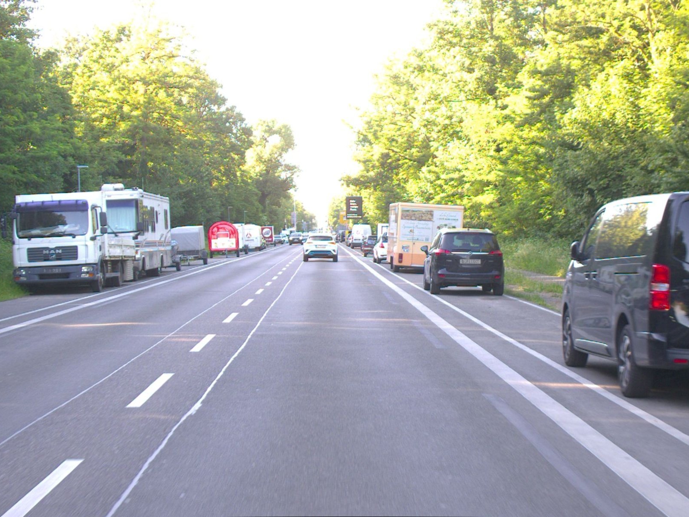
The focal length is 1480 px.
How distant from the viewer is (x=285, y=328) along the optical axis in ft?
76.0

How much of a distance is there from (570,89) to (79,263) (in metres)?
24.0

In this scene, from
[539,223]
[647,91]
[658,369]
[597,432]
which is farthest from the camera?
[539,223]

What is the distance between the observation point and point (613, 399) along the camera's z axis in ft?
45.1

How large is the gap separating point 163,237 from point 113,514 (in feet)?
150

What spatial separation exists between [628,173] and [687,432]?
3812 cm

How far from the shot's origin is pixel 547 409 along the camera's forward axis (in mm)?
12850

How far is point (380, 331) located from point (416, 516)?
580 inches

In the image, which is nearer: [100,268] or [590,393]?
[590,393]

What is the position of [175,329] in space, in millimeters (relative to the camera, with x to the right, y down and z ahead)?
(-2642, 1107, 23049)

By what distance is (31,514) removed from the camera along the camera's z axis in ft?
26.2

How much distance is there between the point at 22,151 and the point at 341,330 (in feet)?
130

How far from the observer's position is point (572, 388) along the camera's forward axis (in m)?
14.7

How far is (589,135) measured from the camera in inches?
1984

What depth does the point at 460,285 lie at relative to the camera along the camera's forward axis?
123ft

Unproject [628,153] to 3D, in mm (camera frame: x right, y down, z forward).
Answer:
(9004, -3300, 46811)

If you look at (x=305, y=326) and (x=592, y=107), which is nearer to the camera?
(x=305, y=326)

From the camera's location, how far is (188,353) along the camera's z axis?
1833 centimetres

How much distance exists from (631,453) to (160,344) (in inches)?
425

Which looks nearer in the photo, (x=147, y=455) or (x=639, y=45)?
(x=147, y=455)

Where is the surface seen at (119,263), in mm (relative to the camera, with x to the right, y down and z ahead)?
(-6490, 154, 42452)

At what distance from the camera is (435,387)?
47.6 feet

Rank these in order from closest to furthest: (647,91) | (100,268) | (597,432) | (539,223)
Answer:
(597,432)
(100,268)
(647,91)
(539,223)
